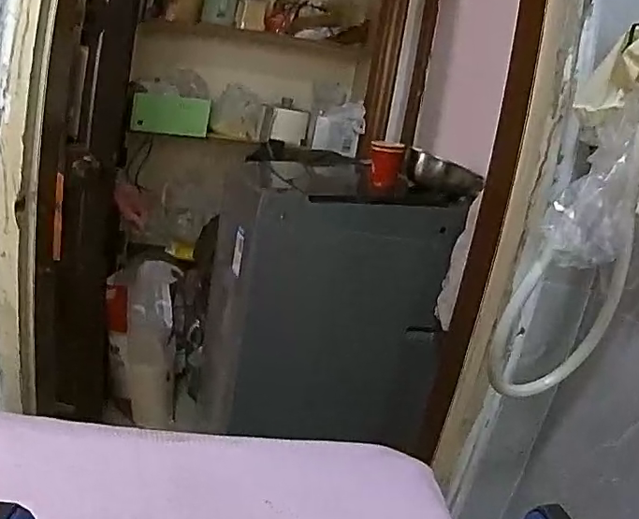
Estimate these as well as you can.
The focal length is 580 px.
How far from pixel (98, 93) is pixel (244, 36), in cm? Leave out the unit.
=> 69
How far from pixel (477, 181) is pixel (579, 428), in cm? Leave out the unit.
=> 61
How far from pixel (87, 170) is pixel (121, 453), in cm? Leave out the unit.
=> 112
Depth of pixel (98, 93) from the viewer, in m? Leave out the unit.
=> 1.38
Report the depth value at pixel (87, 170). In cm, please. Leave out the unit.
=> 140
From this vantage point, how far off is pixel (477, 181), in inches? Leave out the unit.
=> 48
